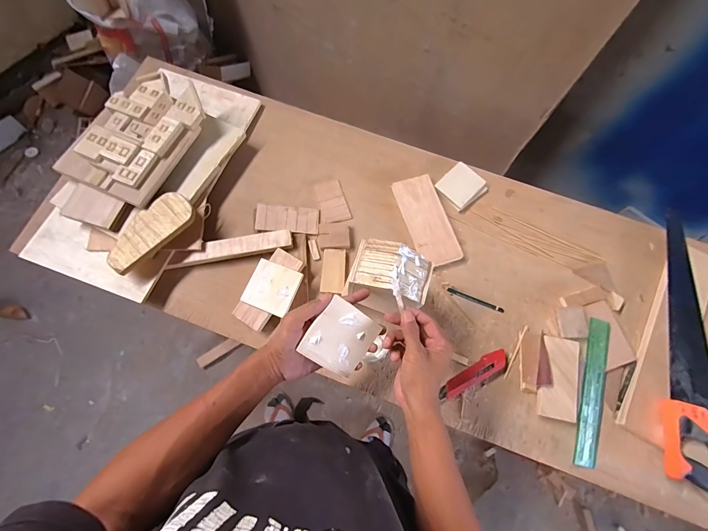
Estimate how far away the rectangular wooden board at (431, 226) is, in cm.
69.8
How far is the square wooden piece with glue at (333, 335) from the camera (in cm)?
45.7
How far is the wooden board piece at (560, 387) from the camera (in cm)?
59.7
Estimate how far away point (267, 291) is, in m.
0.620
